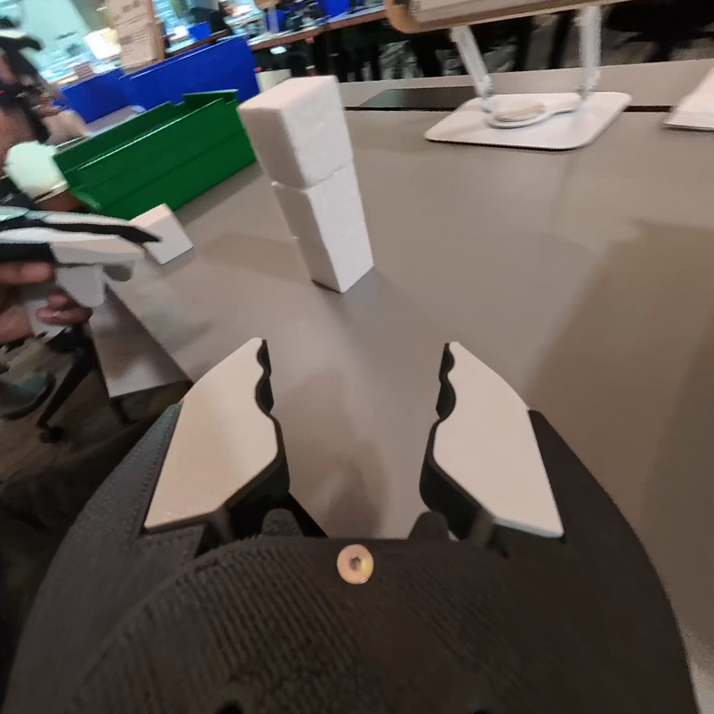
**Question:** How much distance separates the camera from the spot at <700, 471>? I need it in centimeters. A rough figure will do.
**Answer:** Around 15 cm.

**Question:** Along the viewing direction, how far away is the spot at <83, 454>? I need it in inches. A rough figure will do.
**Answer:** About 14 in.

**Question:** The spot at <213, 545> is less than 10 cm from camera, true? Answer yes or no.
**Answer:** Yes

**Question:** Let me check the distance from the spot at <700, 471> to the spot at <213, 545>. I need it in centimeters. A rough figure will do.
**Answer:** That's roughly 22 cm.

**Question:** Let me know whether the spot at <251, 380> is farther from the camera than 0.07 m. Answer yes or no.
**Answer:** Yes

